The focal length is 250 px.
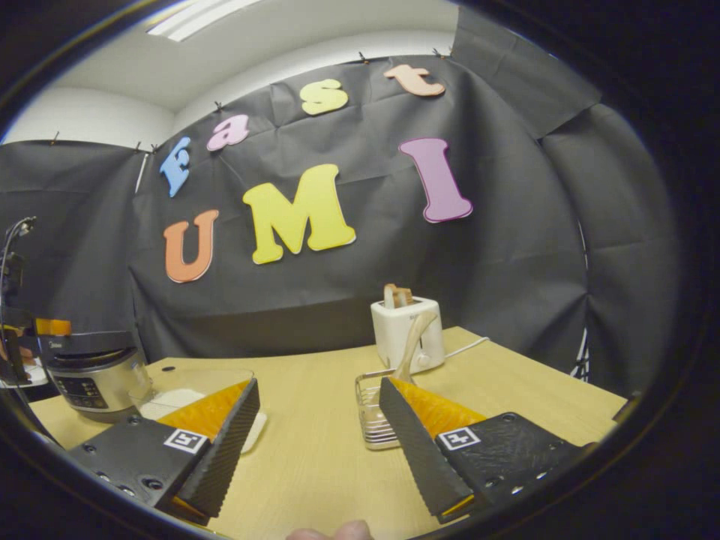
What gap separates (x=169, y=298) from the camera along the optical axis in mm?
814

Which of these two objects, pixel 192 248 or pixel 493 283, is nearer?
pixel 493 283

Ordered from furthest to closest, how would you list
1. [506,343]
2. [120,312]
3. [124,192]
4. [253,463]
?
[124,192] > [120,312] > [506,343] > [253,463]

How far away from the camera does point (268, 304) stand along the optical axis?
29.92 inches

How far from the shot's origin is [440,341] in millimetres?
496

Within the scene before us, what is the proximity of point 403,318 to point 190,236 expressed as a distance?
2.981ft

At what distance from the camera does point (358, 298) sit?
2.403 ft

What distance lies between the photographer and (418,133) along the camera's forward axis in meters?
0.705

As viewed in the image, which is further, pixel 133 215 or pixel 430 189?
pixel 133 215

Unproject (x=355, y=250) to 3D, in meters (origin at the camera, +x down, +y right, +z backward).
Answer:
(-0.068, -0.010, -0.729)

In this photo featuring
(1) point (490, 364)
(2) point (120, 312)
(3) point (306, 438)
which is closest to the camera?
(3) point (306, 438)

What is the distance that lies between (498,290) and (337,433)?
64.1 cm

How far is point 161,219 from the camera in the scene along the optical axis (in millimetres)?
897

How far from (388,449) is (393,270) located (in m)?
0.552

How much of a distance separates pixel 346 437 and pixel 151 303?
1.098 metres

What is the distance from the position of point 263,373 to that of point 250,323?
239 mm

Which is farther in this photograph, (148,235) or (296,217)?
(148,235)

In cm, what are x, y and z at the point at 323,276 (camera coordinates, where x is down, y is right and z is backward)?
(2.0, -10.8, -74.1)

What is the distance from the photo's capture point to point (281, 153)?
803 millimetres

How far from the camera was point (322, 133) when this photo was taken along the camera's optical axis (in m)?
0.783

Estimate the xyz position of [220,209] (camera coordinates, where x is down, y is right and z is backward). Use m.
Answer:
(-0.287, -0.534, -0.836)

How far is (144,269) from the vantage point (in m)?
0.840

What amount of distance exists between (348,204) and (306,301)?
36.4 cm
